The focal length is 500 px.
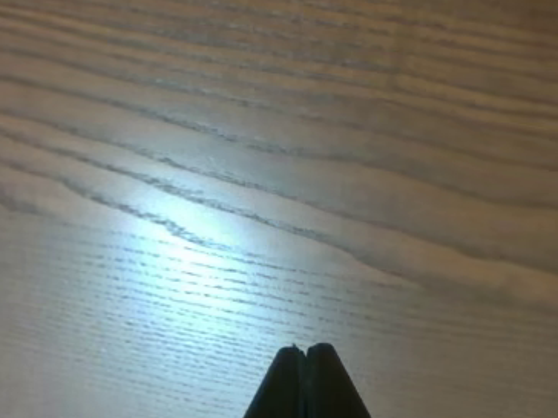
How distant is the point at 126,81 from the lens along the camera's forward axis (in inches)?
8.23

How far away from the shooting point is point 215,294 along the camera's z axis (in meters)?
0.241

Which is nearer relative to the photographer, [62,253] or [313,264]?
[313,264]

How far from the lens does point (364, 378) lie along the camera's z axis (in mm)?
245

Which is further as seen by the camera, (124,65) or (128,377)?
(128,377)

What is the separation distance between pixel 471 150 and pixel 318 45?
0.074 m

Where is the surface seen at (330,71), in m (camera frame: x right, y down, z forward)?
(0.020, -0.054, 0.193)

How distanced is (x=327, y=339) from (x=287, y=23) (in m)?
0.144

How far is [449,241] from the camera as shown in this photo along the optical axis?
0.211 meters

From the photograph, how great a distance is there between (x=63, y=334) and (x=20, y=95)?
125 millimetres

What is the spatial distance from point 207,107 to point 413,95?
0.083 meters

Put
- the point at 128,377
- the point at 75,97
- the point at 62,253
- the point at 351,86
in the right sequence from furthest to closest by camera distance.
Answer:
the point at 128,377 → the point at 62,253 → the point at 75,97 → the point at 351,86

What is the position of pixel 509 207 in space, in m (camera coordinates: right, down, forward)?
(0.095, -0.001, 0.201)

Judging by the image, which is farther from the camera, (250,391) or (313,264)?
(250,391)

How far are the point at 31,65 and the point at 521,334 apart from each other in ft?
0.807

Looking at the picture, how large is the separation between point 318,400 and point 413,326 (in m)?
0.171

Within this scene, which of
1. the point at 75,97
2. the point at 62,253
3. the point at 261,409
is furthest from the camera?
the point at 62,253

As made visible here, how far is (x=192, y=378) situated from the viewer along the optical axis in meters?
0.263

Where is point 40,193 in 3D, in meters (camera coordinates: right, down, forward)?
(-0.111, -0.007, 0.236)

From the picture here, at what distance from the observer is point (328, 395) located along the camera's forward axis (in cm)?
7.2

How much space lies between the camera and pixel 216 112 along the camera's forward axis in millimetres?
207

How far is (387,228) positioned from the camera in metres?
0.214

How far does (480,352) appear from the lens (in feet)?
0.750
